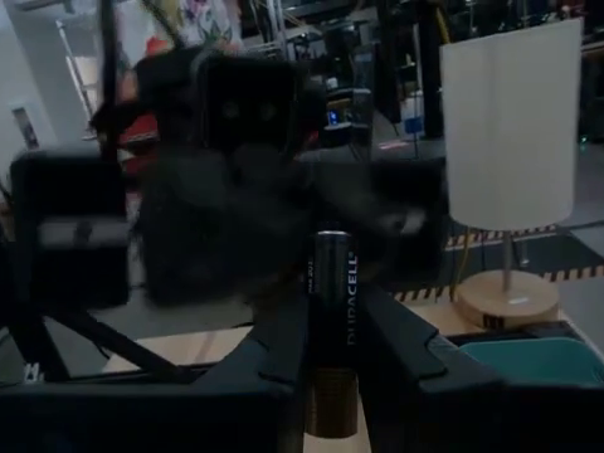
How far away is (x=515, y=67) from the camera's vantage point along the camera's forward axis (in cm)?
48.7

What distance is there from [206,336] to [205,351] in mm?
43

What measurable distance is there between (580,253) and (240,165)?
2.645m

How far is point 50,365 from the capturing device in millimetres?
564

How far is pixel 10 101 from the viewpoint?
3.737 metres

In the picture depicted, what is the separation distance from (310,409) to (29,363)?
2.036 ft

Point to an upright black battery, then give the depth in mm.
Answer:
(334,330), 94 mm

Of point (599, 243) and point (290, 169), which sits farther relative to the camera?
point (599, 243)

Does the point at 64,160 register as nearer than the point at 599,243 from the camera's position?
Yes

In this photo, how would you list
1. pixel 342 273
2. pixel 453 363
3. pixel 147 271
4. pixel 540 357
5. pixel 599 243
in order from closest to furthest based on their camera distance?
1. pixel 453 363
2. pixel 342 273
3. pixel 147 271
4. pixel 540 357
5. pixel 599 243

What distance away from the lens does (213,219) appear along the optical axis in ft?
0.481

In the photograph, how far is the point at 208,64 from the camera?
0.183 meters

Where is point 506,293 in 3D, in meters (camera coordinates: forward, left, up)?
(0.652, -0.318, -0.105)

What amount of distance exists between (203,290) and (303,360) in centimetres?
8.2

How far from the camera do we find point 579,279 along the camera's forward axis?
2.100m

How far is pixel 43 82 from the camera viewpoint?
3.948 meters

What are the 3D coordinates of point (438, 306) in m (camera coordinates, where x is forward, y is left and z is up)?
(0.704, -0.230, -0.136)

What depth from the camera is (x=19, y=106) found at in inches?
149.65
